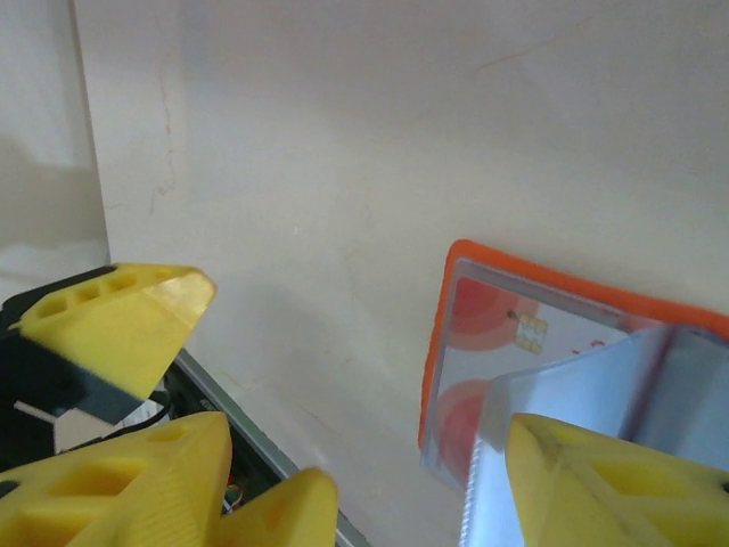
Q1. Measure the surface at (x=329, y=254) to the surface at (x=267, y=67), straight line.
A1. Approximately 100 mm.

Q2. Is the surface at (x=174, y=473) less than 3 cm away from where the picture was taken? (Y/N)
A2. N.

